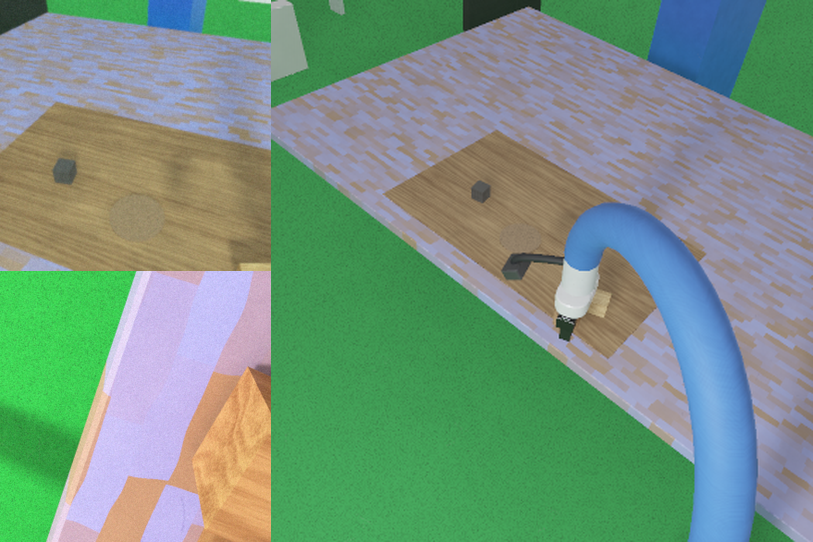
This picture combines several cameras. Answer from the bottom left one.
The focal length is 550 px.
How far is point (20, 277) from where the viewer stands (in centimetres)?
84.7

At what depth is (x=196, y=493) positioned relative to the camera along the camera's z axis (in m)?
0.192

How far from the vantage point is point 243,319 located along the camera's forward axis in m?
0.164

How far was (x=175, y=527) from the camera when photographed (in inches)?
7.84

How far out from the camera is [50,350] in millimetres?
901
